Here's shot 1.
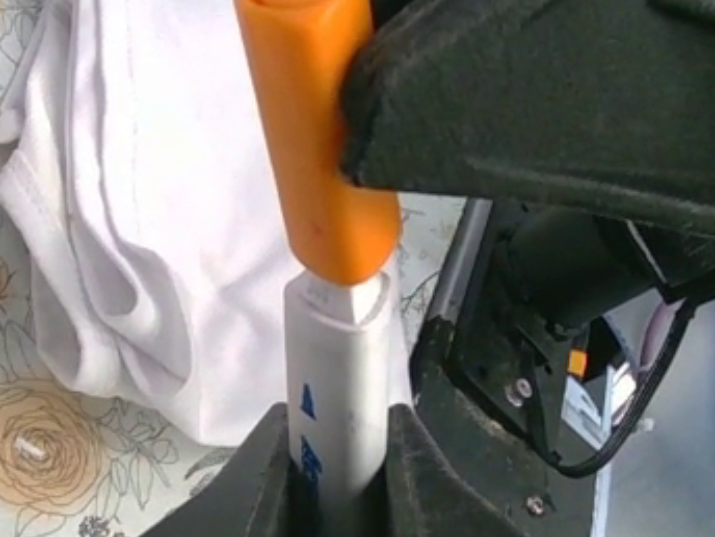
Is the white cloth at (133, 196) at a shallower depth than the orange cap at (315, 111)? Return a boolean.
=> false
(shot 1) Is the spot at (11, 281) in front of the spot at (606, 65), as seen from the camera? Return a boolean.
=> false
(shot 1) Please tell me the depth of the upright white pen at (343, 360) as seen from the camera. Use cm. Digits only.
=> 9.8
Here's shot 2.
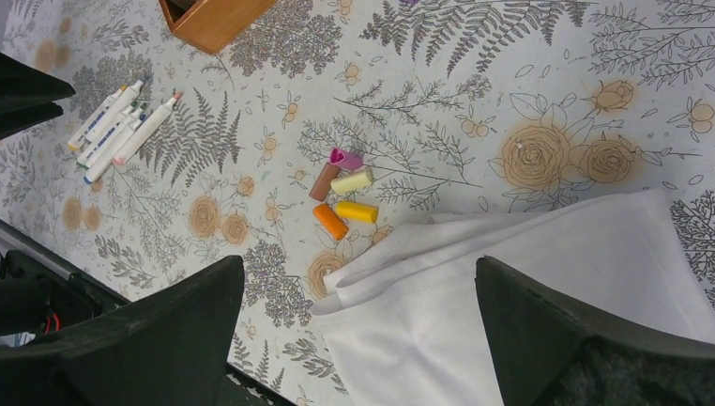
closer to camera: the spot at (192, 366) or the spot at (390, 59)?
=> spot at (192, 366)
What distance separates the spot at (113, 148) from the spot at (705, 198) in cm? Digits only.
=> 50.8
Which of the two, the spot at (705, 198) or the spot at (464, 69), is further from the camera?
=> spot at (464, 69)
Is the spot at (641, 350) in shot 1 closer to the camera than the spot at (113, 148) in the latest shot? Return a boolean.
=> false
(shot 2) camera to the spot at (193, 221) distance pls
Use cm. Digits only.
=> 39.1
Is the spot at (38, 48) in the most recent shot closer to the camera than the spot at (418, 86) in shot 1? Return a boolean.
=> false
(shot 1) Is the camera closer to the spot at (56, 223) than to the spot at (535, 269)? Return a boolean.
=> true
